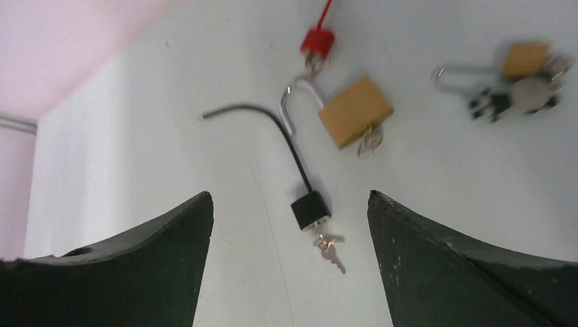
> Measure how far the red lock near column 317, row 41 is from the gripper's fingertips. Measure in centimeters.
25.1 centimeters.
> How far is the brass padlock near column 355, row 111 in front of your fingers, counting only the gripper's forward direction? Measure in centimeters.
15.0 centimeters.
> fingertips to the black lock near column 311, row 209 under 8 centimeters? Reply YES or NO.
NO.
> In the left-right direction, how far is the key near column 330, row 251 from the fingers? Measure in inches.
Right: 1.6 inches.
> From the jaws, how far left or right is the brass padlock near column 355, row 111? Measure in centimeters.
Right: 6.5 centimeters.
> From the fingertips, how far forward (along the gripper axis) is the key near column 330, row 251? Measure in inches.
1.5 inches.
